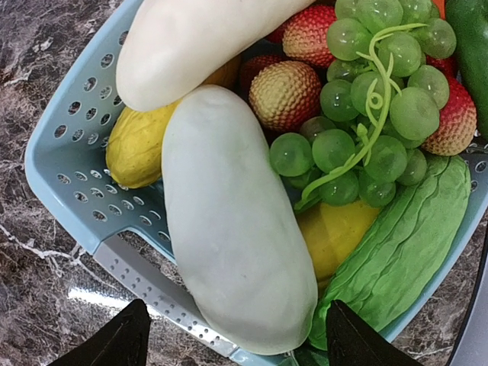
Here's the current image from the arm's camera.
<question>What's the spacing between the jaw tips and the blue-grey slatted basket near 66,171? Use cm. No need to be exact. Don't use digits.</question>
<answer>eleven centimetres</answer>
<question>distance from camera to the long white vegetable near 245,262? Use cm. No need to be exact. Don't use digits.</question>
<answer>nine centimetres</answer>
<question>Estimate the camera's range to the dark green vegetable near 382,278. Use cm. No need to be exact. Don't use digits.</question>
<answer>nine centimetres</answer>
